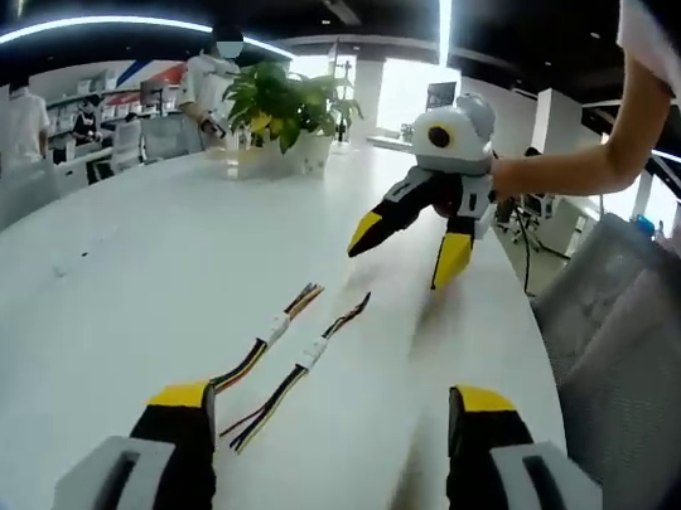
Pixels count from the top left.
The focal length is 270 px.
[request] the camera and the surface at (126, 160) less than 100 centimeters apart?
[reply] No
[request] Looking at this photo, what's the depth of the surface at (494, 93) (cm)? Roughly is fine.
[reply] 384 centimeters
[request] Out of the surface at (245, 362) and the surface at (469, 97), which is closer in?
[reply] The surface at (245, 362)
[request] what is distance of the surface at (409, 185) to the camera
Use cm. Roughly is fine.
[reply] 26 centimeters
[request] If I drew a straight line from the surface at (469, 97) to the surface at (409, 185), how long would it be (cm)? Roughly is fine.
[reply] 12 centimeters
